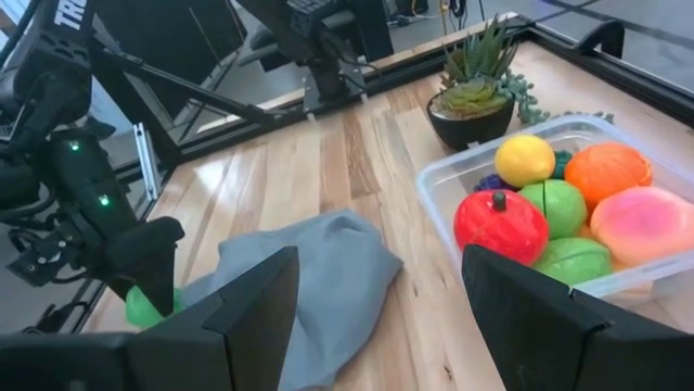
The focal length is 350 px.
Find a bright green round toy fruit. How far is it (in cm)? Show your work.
Position in the image: (553, 194)
Endpoints: (542, 181), (576, 231)
Span in pixels = √((576 − 542)² + (231 − 181)²) = 60 px
Actual span ≈ 4.2 cm
Distance = focal length × actual span / span in pixels = 350 × 4.2 / 60 = 24.5 cm
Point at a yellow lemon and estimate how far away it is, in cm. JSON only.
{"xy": [524, 159], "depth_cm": 27.5}
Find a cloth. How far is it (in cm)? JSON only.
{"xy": [350, 266], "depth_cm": 30.6}
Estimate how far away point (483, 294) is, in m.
0.093
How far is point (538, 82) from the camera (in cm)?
51.0
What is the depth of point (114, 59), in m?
0.594
